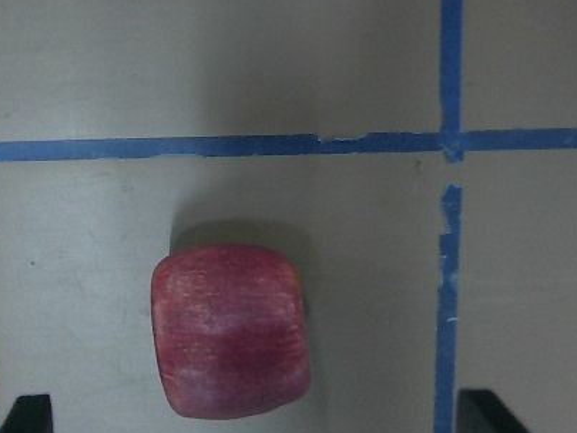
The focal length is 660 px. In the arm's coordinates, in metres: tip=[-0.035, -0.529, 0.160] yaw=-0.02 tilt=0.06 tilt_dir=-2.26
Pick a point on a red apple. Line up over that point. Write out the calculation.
Red apple: pixel (228, 322)
Where the gripper would land: (239, 254)
Gap right in the image ≈ -0.005 m
Gap up in the image ≈ -0.022 m
Image right, in the arm's axes = (cos(yaw), sin(yaw)) = (cos(-0.02), sin(-0.02)) = (1.000, -0.020)
Image up, in the arm's axes = (-sin(yaw), cos(yaw)) = (0.020, 1.000)
Move = gap right · image right + gap up · image up = -0.005 · (1.000, -0.020) + (-0.022) · (0.020, 1.000) = (-0.005, -0.022) m
New position = tip + move = (-0.035, -0.529) + (-0.005, -0.022) = (-0.040, -0.551) m
Length of the move = √((-0.005)² + (-0.022)²) = 0.023 m
Lined up already (within 0.02 m)? 0.023 ≥ 0.02, so no
